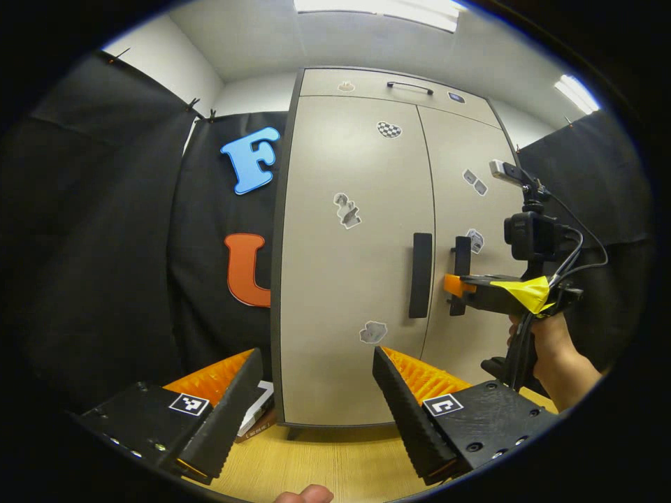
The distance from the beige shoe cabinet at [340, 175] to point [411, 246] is 17.4 centimetres.
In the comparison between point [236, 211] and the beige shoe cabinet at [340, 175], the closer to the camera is the beige shoe cabinet at [340, 175].
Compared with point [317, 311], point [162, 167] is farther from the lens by 26.0 centimetres.
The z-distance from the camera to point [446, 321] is 34.4 centimetres.
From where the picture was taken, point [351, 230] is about 34.0 centimetres away.
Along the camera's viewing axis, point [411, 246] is 34.5 centimetres out.
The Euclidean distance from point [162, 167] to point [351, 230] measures 78.3 centimetres.
